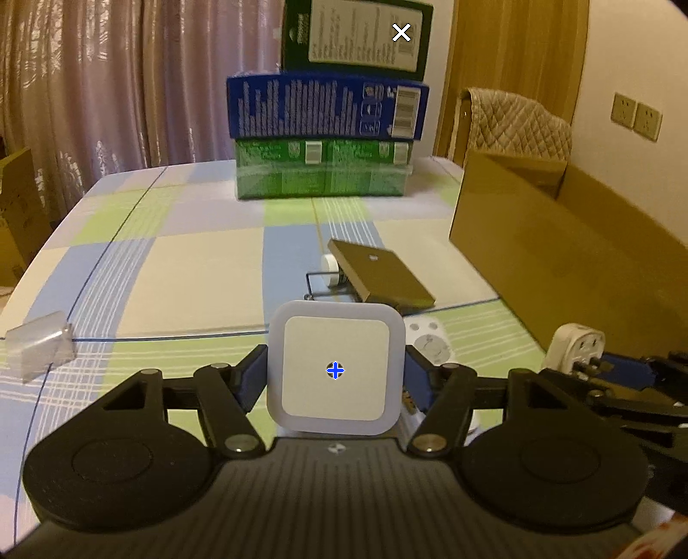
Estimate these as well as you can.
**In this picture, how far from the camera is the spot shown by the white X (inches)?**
13.4

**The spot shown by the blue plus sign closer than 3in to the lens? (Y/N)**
N

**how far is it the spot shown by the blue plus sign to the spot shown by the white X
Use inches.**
16.9

